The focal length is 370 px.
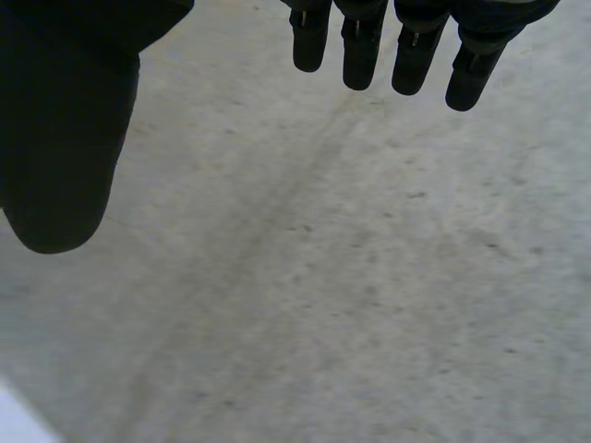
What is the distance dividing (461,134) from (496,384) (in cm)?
38.3

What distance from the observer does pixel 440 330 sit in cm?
49.7

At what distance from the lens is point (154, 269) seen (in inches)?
21.29

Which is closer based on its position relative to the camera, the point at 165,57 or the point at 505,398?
the point at 505,398

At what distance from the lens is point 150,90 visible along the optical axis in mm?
655

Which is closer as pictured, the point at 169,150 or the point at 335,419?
the point at 335,419

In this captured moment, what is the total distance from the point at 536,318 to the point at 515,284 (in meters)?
0.051

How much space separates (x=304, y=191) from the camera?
1.885ft

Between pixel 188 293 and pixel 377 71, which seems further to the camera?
pixel 377 71

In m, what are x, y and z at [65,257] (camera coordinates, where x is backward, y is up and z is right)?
(-0.552, -0.059, -0.347)

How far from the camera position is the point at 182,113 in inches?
24.96

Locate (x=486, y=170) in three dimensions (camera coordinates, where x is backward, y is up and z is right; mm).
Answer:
(-582, 78, 312)

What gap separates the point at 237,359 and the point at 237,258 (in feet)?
0.461

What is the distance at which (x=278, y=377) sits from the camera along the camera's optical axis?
0.484 metres

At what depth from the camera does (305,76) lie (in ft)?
2.143

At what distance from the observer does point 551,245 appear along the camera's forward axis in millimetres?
535

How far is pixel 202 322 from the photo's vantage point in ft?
1.682

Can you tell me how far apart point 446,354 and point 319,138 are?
1.233 feet

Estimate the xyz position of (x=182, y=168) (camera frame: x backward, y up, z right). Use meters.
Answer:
(-0.596, 0.082, -0.180)

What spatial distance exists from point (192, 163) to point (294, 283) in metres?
0.259

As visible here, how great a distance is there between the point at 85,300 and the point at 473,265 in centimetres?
56.9
